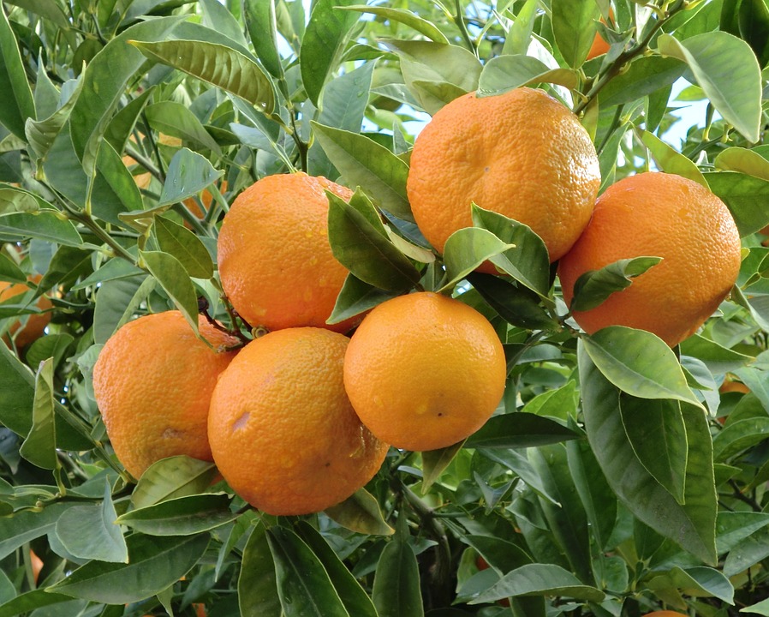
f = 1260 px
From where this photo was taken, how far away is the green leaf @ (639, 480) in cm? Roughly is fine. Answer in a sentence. Judging by eye, the green leaf @ (639, 480) is 52 centimetres from the camera.
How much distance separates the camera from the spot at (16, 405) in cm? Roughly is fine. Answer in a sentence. The range from the camera to the spot at (16, 405) is 57 centimetres.
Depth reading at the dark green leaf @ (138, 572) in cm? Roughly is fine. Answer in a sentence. The range from the camera to the dark green leaf @ (138, 572) is 53 centimetres.
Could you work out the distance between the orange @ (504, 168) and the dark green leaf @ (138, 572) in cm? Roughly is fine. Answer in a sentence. distance from the orange @ (504, 168) to the dark green leaf @ (138, 572) is roughly 23 centimetres
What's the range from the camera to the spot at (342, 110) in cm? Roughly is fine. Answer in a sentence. The range from the camera to the spot at (342, 110) is 64 centimetres.
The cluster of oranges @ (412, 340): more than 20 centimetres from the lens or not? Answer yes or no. yes
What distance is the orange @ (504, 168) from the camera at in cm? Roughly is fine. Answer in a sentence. The distance from the camera to the orange @ (504, 168) is 48 centimetres.
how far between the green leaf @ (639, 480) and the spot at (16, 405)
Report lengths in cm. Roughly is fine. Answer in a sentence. Going straight from the green leaf @ (639, 480) to the spot at (16, 405) covers 28 centimetres.
